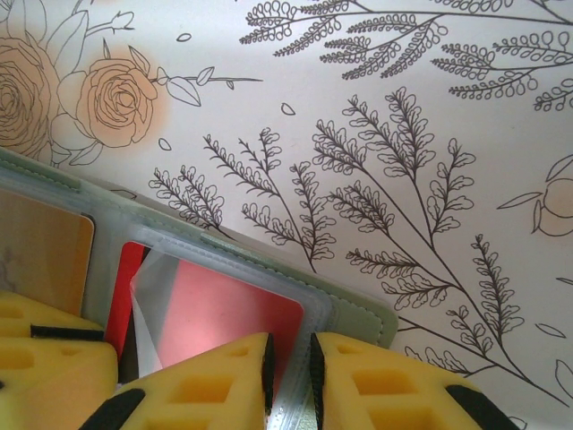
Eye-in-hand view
lateral correction for the card holder at (333, 306): right
